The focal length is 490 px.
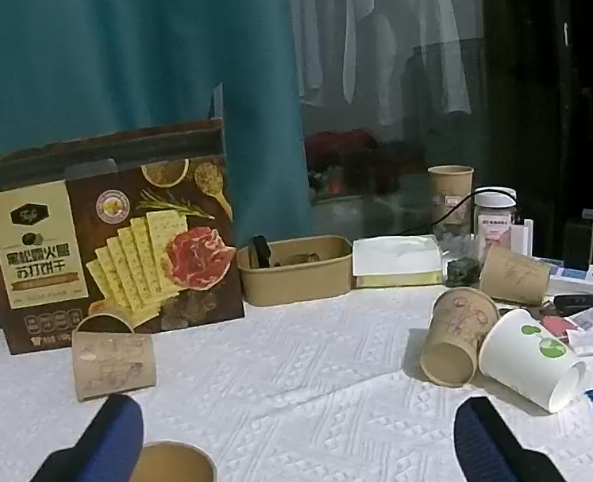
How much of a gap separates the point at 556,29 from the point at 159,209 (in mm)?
1025

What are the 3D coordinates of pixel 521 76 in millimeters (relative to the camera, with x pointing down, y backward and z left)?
(-446, -1152, -597)

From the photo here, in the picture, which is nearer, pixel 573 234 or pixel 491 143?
pixel 573 234

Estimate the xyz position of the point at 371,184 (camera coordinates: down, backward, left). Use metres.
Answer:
(-0.146, -1.246, -0.193)

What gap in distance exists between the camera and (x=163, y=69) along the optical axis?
0.666 m

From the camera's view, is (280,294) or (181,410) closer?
(181,410)

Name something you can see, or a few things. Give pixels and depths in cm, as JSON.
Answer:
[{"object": "brown printed cup", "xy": [114, 361], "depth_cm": 45.3}, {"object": "cracker box", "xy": [106, 238], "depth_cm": 56.6}, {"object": "white dotted cup", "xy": [531, 361], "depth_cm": 37.4}]

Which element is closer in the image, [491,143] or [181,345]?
[181,345]

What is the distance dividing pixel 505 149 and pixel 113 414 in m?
1.352

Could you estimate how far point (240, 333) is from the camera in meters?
0.596

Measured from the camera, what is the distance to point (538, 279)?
551 mm

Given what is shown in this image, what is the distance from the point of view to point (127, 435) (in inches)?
3.93

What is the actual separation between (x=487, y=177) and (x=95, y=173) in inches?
44.38

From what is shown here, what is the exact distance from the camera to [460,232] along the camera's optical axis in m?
0.750

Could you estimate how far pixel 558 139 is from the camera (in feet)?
3.537

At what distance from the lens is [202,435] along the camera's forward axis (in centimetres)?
40.4

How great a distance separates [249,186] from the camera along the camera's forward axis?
2.325 ft

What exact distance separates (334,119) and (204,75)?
71.2cm
